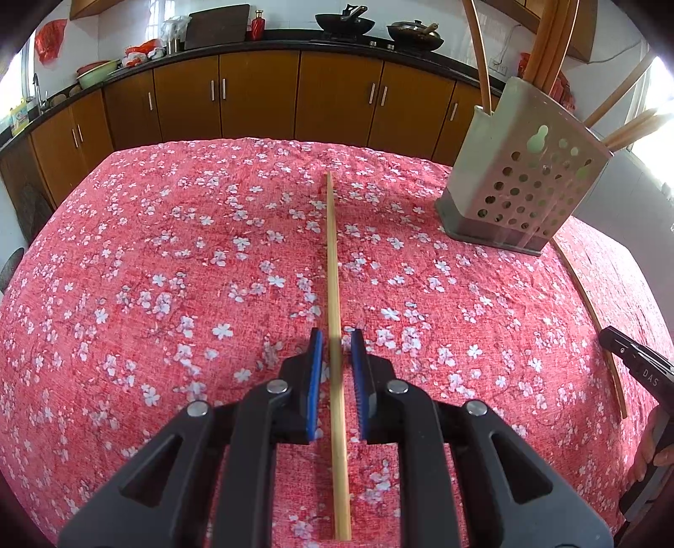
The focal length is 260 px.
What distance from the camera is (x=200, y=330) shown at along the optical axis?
0.402ft

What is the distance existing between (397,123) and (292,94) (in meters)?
0.535

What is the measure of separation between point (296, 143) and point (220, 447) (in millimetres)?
297

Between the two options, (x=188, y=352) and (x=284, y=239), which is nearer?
(x=188, y=352)

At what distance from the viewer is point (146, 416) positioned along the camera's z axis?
0.286ft

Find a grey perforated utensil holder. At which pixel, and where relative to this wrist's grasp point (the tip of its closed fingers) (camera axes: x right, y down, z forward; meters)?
(518,197), offset (0.147, -0.097, 0.034)

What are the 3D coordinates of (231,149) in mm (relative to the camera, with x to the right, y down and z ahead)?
(-118, -142, 251)

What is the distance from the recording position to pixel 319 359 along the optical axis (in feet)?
0.324

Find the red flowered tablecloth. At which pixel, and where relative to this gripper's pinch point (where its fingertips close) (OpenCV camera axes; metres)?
(168, 274), offset (-0.107, -0.035, 0.010)

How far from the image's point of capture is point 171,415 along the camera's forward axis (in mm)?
92

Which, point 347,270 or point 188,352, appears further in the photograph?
point 347,270

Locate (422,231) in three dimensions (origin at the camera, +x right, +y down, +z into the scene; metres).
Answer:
(0.071, -0.036, 0.202)

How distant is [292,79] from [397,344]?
4.031ft

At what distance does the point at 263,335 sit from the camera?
12.8 centimetres

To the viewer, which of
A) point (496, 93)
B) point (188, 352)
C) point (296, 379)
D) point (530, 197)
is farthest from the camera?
point (496, 93)

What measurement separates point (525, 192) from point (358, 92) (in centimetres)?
114.4

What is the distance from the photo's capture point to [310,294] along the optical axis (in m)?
0.148

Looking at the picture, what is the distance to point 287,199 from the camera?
7.98 inches

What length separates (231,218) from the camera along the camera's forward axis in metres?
0.180
